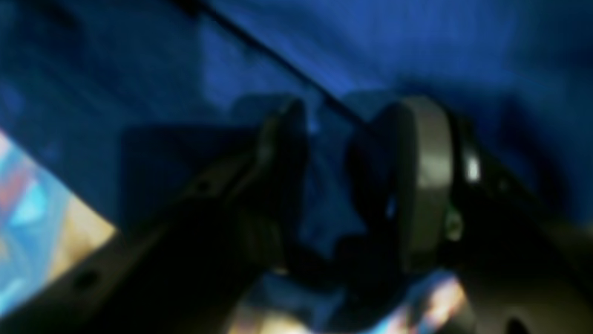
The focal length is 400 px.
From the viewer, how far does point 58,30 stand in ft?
0.369

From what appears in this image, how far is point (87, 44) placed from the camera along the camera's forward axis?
0.114 metres

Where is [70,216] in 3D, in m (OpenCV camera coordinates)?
(-0.064, 0.014, 0.131)

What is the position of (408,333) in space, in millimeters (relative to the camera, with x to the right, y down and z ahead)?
(47, 69, 165)

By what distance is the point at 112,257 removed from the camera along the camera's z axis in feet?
0.232

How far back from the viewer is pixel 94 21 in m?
0.114

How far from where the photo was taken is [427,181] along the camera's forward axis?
0.273ft

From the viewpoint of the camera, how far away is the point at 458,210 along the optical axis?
0.284 feet

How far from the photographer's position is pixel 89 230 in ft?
0.428

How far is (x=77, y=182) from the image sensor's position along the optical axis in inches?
4.62

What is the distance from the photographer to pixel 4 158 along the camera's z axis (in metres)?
0.126

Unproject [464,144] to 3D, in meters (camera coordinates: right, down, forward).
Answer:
(0.037, -0.005, 0.085)
